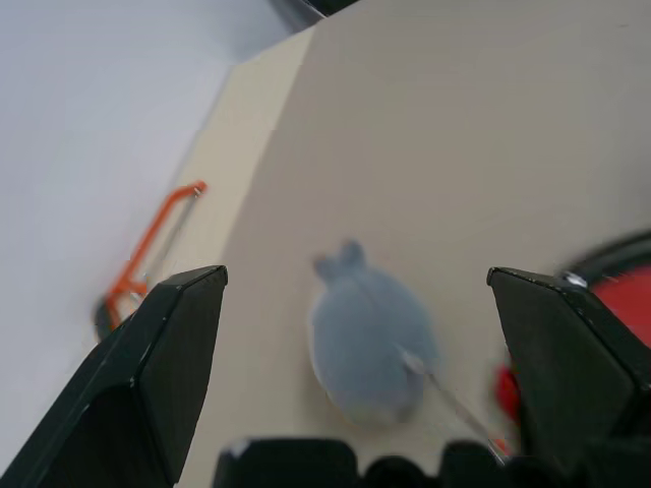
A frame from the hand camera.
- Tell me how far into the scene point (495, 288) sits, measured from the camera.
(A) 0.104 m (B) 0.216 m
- (A) 0.104 m
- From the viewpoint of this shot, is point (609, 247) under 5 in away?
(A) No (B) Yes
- (A) No
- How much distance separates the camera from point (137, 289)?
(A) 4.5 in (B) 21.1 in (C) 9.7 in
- (B) 21.1 in
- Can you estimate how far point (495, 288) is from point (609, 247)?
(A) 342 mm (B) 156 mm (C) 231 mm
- (B) 156 mm
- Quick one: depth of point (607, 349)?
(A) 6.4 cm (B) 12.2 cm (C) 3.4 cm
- (A) 6.4 cm
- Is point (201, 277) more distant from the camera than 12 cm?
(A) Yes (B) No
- (B) No
